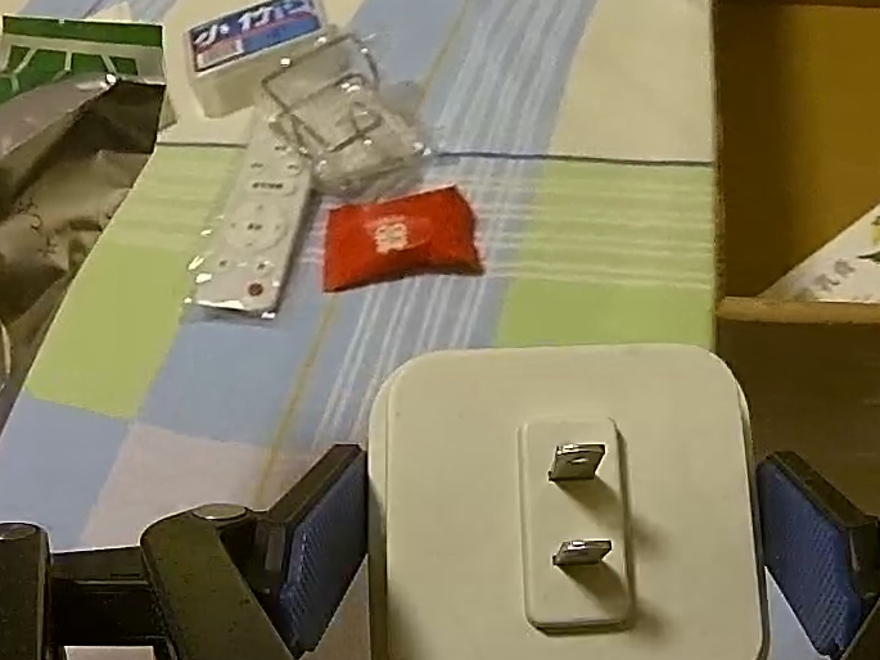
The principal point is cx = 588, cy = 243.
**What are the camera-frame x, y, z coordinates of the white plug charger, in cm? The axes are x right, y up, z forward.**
(-1.3, -2.6, 12.4)

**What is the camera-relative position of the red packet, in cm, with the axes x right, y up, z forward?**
(-7.3, 0.2, 41.2)

